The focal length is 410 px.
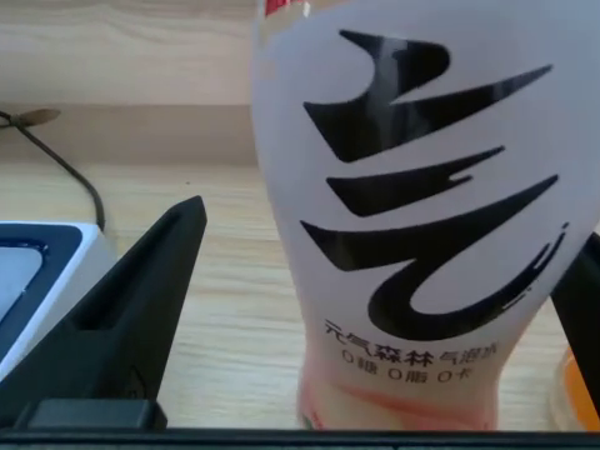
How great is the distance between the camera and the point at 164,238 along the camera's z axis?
10.3 cm

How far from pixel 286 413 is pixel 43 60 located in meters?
0.484

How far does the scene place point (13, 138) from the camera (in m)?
0.439

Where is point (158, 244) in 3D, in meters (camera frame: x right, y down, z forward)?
(-0.034, 0.005, 0.101)

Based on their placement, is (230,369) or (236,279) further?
(236,279)

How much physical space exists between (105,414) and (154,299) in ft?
0.099

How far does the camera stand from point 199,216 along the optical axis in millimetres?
117

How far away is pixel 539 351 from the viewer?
19.2cm

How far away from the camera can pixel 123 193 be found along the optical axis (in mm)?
339

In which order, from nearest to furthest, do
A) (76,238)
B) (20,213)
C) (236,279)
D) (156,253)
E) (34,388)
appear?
1. (34,388)
2. (156,253)
3. (76,238)
4. (236,279)
5. (20,213)

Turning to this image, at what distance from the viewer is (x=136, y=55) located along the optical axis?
0.453 m

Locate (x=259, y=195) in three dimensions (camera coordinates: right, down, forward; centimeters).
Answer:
(-3.0, -2.2, 31.6)

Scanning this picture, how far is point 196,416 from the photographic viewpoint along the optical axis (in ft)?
0.617

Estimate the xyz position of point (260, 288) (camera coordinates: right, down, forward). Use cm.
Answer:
(-2.2, 3.8, 24.4)

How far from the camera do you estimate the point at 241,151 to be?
0.370 meters

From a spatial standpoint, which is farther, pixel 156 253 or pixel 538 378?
pixel 538 378

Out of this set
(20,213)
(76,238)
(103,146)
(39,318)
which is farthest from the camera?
(103,146)

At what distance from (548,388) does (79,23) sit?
0.517 meters

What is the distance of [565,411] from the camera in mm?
155

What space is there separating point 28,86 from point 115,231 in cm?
32.1

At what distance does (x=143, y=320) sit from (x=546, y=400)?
179 mm

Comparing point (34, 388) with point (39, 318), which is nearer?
point (34, 388)

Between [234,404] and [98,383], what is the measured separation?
0.444 ft
